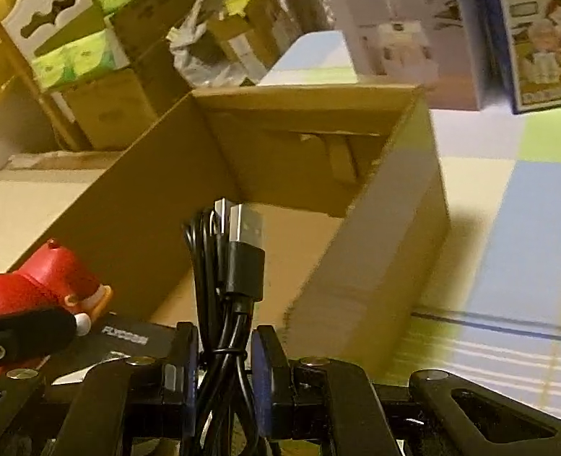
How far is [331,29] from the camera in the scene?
1.71m

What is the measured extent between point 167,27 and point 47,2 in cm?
43.1

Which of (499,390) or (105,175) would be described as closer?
(499,390)

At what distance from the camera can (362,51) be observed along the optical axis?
537 millimetres

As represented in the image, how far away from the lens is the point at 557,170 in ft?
1.38

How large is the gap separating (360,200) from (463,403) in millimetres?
199

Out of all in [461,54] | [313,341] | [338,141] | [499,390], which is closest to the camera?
[313,341]

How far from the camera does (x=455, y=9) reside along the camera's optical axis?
0.45 meters

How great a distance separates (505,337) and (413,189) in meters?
0.12

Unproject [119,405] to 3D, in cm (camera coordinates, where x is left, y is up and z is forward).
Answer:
(2.4, -2.8, 7.8)

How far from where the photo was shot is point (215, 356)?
0.429ft

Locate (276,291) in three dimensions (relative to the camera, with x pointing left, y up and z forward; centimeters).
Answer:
(0.3, -5.1, 43.2)

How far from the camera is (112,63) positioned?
3.698ft

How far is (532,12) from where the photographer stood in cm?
41.4

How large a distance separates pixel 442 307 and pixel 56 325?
0.27 meters

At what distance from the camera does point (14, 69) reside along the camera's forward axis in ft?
4.58

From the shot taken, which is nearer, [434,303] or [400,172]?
[400,172]

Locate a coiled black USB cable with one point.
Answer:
(230,287)
